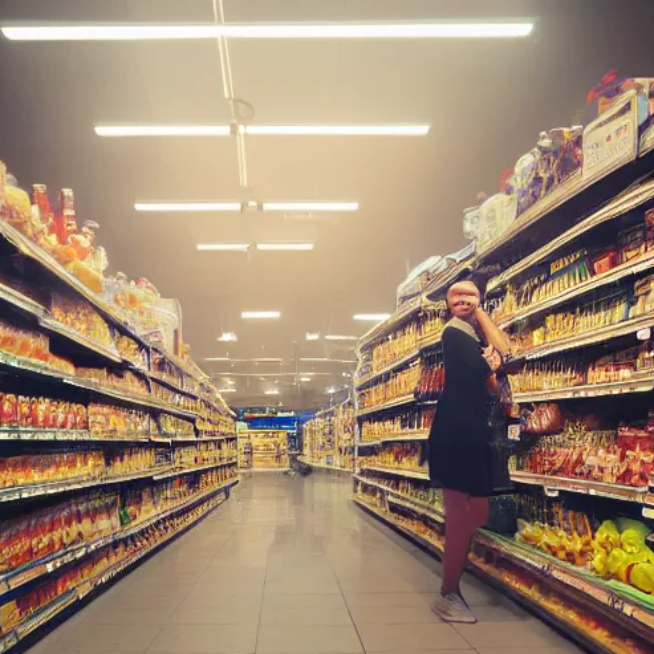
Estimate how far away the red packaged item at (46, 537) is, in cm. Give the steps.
Edges: (44, 510), (44, 556)
Physical span ≈ 24.3 cm
Apparent span = 556 - 510 = 46 px
Focal length ≈ 610 px
Depth = focal length × physical span / apparent span = 610 × 24.3 / 46 = 322.2 cm
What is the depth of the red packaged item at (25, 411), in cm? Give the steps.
Edges: (24, 395), (24, 428)
Physical span ≈ 15.9 cm
Apparent span = 428 - 395 = 33 px
Depth = focal length × physical span / apparent span = 610 × 15.9 / 33 = 293.9 cm
